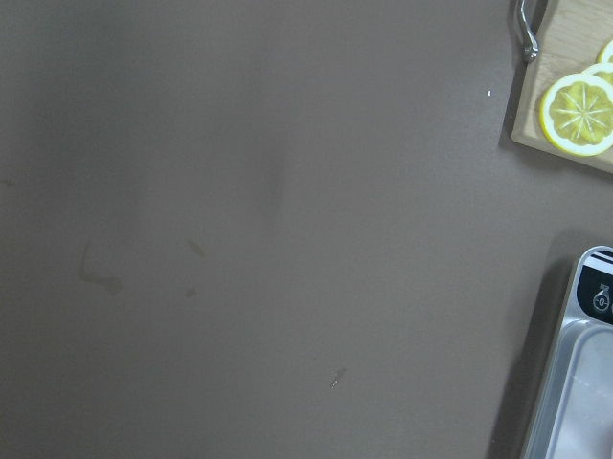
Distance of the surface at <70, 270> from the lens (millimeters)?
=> 290 millimeters
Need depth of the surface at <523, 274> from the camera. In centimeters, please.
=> 32.2 centimeters
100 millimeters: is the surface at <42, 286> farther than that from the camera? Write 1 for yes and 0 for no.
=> 1
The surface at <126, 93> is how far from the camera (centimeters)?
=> 30.1 centimeters
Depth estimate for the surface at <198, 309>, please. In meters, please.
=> 0.297 meters
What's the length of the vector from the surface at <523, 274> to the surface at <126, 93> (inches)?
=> 12.0 inches
